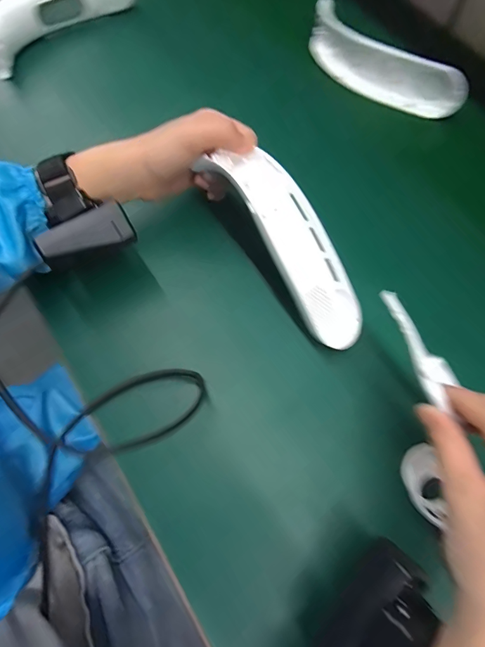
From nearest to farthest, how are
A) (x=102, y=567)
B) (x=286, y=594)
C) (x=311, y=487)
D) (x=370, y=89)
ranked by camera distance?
(x=286, y=594), (x=311, y=487), (x=102, y=567), (x=370, y=89)

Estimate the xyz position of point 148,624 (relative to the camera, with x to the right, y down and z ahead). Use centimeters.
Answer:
(-9.1, 29.3, 38.0)

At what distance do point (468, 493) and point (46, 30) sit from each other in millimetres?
630

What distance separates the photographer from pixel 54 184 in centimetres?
29.9

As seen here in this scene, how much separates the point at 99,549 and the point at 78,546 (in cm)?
1.9

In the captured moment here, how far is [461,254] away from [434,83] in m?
0.193

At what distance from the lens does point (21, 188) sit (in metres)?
0.292

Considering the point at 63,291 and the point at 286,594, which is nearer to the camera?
the point at 286,594

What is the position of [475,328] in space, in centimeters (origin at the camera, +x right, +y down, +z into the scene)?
(27.7, 0.6, 45.1)

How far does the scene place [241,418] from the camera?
0.343m

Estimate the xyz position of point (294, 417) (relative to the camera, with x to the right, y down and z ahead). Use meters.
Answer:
(0.046, 0.082, 0.335)

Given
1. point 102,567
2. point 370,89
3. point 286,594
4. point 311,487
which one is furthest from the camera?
point 370,89

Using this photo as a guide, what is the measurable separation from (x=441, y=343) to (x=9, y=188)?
46.8cm

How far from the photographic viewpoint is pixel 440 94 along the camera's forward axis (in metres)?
0.420

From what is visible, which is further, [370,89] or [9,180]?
[370,89]

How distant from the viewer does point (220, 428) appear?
0.345 m

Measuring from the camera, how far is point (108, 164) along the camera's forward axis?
0.981ft

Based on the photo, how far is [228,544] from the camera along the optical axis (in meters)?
0.307

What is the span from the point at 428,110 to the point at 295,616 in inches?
20.17

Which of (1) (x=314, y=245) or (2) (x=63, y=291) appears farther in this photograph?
(2) (x=63, y=291)

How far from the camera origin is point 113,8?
493mm

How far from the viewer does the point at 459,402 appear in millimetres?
214

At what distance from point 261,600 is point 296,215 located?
291 millimetres
